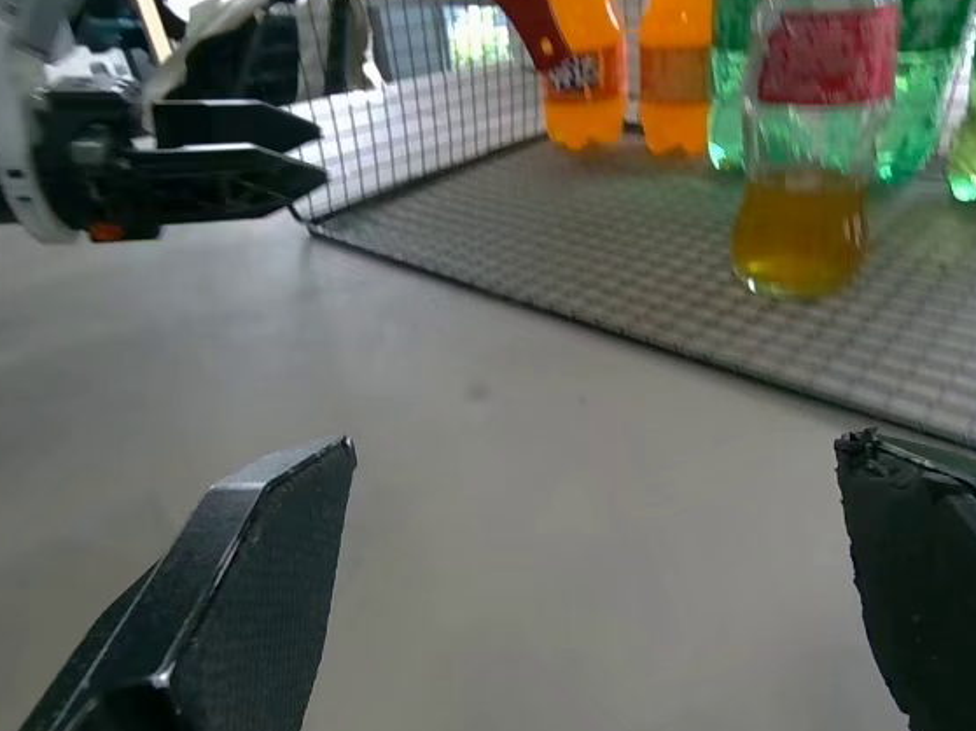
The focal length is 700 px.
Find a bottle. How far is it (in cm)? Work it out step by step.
Pixel: (819, 91)
Edges: (745, 127), (873, 138)
Apparent size = √((873 − 745)² + (138 − 127)²) = 128 px
Real size ≈ 4.6 cm
Depth = focal length × real size ÷ apparent size = 700 × 4.6 ÷ 128 = 25.2 cm
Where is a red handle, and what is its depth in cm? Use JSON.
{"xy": [539, 30], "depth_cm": 35.8}
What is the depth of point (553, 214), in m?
0.398
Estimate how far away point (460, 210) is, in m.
0.417
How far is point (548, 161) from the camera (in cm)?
48.1
